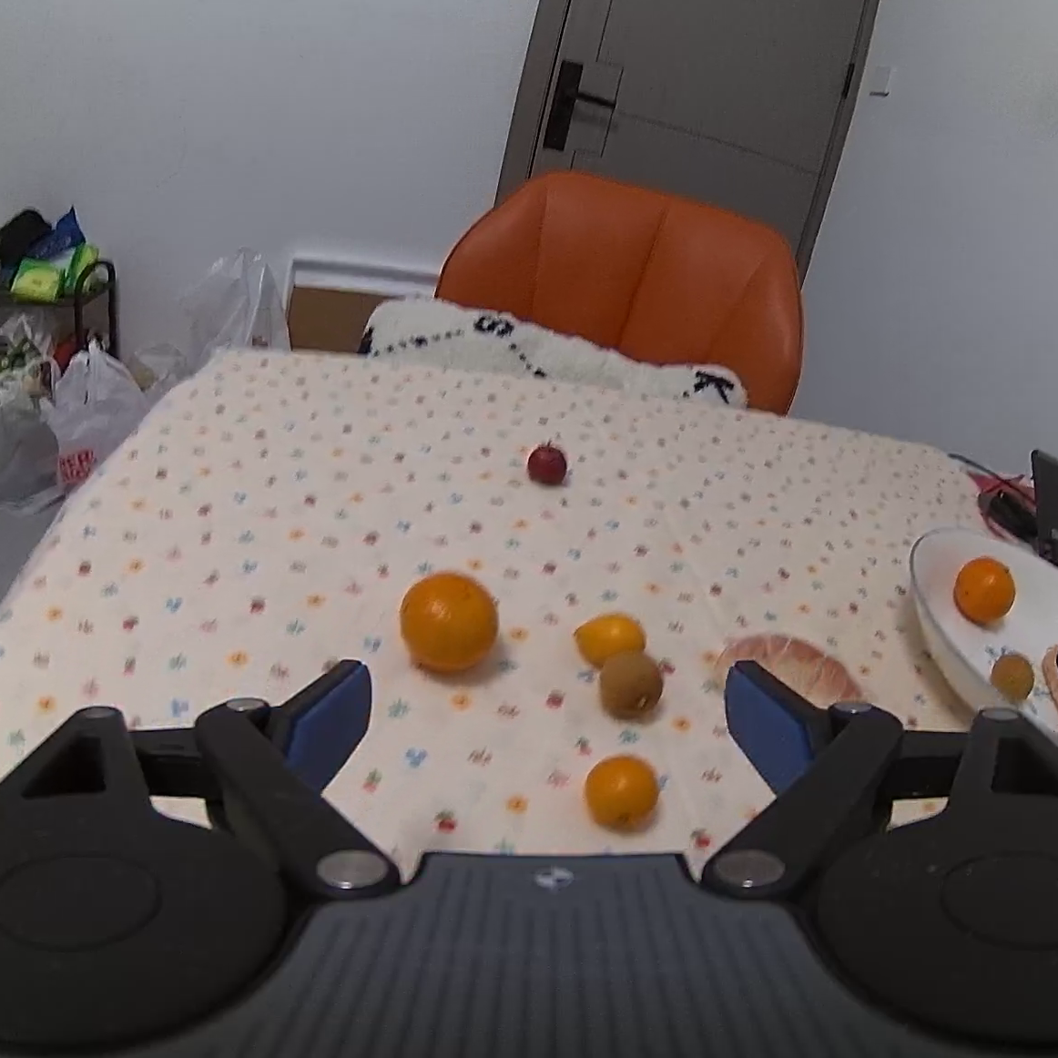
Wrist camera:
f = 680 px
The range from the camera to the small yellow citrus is twenty-seven centimetres.
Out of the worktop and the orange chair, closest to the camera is the worktop.
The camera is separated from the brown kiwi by twenty-five centimetres.
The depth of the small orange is twenty-one centimetres.
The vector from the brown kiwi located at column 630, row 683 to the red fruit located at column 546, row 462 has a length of eighteen centimetres.
